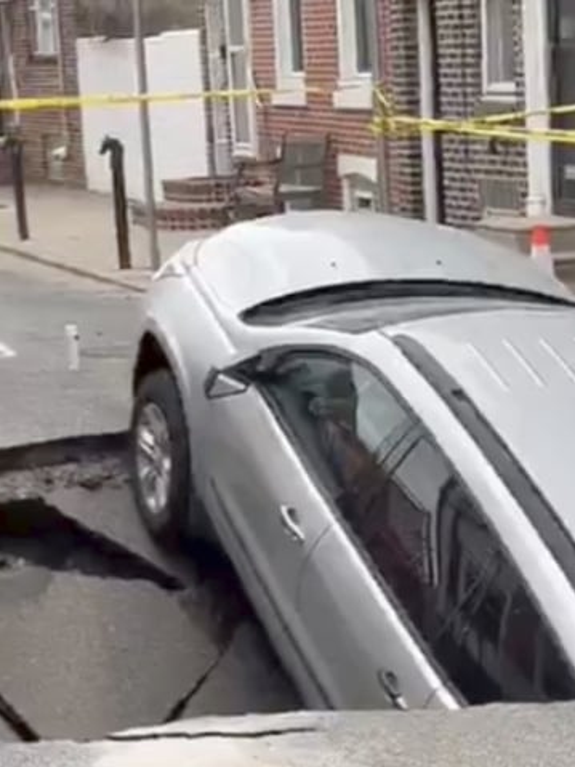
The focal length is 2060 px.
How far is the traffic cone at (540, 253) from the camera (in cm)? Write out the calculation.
Opposite edges: (545, 226), (553, 275)
Real span ≈ 33.3 cm
Span in pixels = √((553 - 545)² + (275 - 226)²) = 50 px
Depth = focal length × real span / span in pixels = 2060 × 33.3 / 50 = 1372.0 cm
